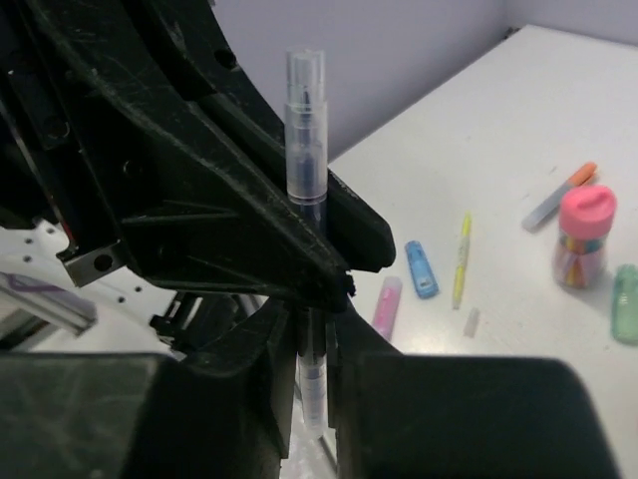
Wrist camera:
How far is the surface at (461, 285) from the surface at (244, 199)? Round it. Approximately 0.42 metres
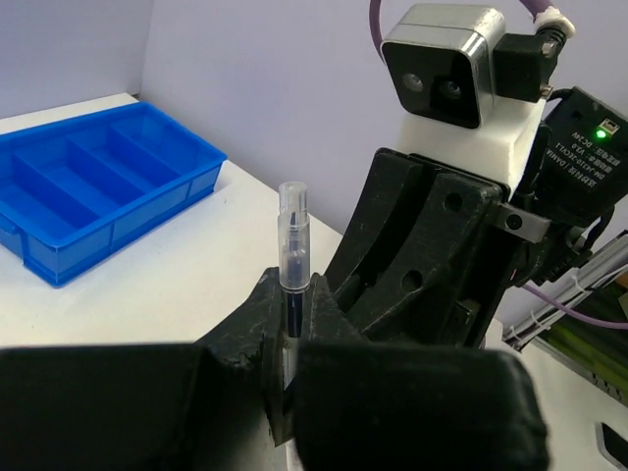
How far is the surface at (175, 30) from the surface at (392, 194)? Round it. Approximately 0.82 metres
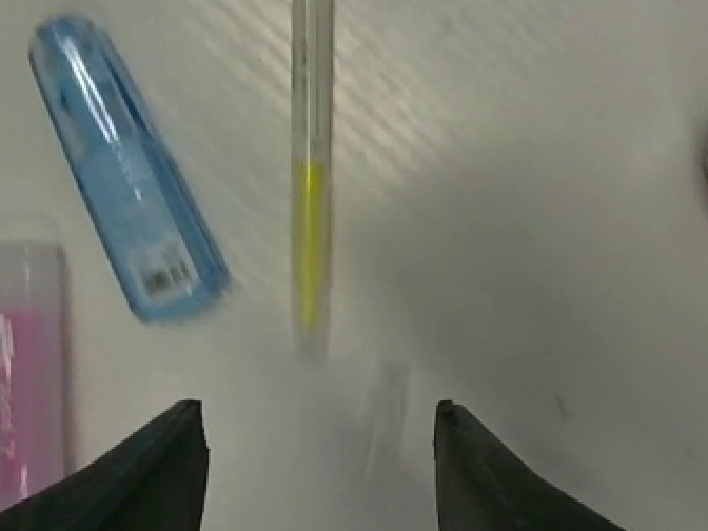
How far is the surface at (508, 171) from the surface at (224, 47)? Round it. Approximately 0.08 metres
